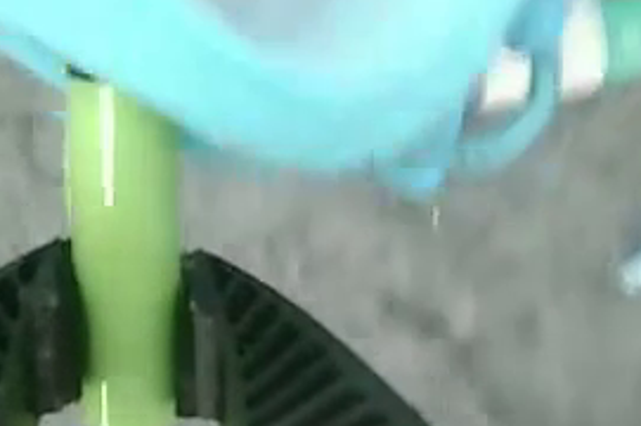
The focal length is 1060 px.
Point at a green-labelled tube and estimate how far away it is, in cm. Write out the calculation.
Position in the image: (119, 152)
Endpoints: (74, 262), (178, 258)
Size in the image = sqrt((178 - 74)^2 + (262 - 258)^2) = 104 px
Physical size: about 1.2 cm
Depth = focal length * physical size / size in the image = 1060 * 1.2 / 104 = 12.2 cm
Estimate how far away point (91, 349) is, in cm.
12.8
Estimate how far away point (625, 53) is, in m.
0.193
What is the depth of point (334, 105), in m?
0.117
